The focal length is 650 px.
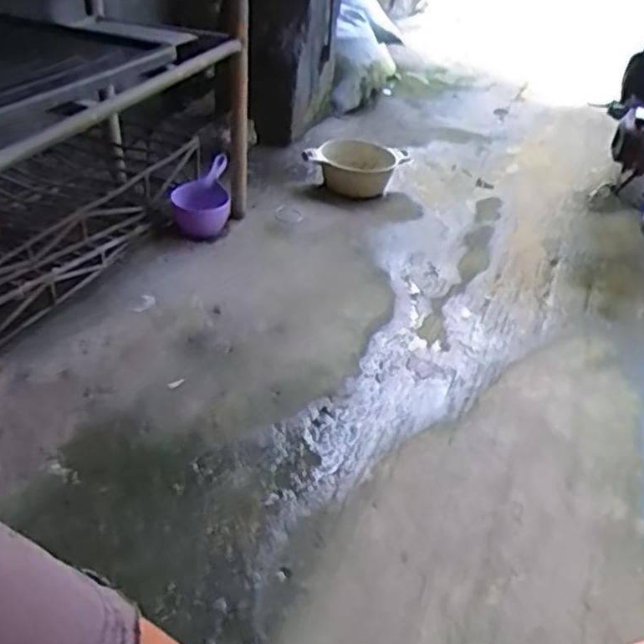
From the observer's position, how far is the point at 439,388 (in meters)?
1.368

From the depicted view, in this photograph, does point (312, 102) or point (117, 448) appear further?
point (312, 102)

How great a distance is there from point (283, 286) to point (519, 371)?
61.2 centimetres

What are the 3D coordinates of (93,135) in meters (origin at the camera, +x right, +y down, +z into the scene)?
(-0.667, -0.546, 1.923)

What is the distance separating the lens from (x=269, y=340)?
1.485 m

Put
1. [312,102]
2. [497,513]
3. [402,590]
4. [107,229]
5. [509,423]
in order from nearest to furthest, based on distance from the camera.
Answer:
[402,590], [497,513], [509,423], [107,229], [312,102]

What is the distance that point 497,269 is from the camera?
1.821 m

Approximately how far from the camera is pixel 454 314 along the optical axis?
5.305 feet

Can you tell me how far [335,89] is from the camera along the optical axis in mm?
2644

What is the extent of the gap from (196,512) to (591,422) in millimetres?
811

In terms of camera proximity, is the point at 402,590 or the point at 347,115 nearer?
the point at 402,590

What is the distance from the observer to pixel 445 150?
248.1 cm

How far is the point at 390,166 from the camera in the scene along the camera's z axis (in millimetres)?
2108

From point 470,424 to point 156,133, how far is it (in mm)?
1374

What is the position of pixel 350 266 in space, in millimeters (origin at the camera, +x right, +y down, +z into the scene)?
(79, -151, 1761)

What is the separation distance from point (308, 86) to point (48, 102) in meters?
1.484

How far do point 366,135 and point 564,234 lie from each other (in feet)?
3.609

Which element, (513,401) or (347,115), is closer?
(513,401)

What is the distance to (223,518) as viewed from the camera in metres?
1.070

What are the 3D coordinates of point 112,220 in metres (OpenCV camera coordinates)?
(-0.527, -0.257, 1.661)

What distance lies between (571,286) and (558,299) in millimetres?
78

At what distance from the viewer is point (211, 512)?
1077 mm

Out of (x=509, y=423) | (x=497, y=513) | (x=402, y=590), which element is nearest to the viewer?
(x=402, y=590)
